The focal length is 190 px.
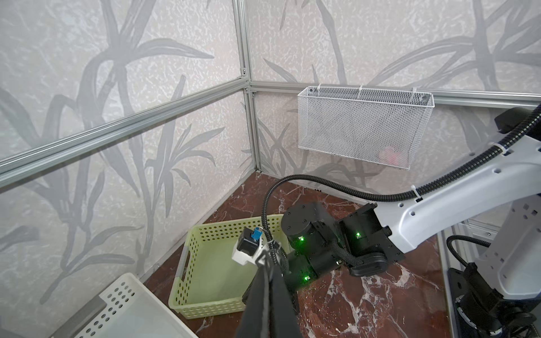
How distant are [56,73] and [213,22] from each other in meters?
0.42

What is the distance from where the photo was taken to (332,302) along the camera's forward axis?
1.521 feet

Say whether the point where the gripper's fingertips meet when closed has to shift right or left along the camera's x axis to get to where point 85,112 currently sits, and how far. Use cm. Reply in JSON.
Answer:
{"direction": "left", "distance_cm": 37.4}

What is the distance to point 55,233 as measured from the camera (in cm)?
38.6

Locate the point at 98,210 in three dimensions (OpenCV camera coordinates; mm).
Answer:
(-400, 93, 442)

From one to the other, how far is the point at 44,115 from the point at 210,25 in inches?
18.42

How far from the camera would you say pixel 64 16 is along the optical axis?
335 mm

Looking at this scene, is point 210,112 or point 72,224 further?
point 210,112

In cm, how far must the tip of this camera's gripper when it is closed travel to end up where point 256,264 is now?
24.7

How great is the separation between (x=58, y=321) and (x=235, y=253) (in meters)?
0.46

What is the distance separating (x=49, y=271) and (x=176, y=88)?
47.9 cm

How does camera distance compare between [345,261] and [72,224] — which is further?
[72,224]

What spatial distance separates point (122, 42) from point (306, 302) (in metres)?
0.70

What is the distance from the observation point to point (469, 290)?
1.355 ft

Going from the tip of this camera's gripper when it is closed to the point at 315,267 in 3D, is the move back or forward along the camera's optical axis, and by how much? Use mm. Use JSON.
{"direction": "forward", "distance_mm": 220}

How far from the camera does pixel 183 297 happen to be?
46.0 centimetres

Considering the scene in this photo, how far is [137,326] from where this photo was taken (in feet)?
1.47

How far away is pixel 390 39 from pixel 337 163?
0.40 meters

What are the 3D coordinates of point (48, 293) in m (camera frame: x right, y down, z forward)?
(-0.463, 0.244, 0.395)

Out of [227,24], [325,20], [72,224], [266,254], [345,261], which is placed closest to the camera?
[345,261]

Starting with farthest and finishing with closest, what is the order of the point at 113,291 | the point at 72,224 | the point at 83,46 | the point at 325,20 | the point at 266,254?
the point at 325,20 → the point at 113,291 → the point at 72,224 → the point at 83,46 → the point at 266,254

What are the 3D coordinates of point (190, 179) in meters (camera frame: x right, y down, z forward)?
(-0.273, 0.036, 0.656)

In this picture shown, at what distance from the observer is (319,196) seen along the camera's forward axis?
759 millimetres

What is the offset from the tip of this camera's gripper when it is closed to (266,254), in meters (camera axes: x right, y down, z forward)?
(-0.005, 0.085, 0.225)

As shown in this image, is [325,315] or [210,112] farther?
[210,112]

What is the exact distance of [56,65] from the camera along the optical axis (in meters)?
0.34

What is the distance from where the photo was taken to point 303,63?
0.65m
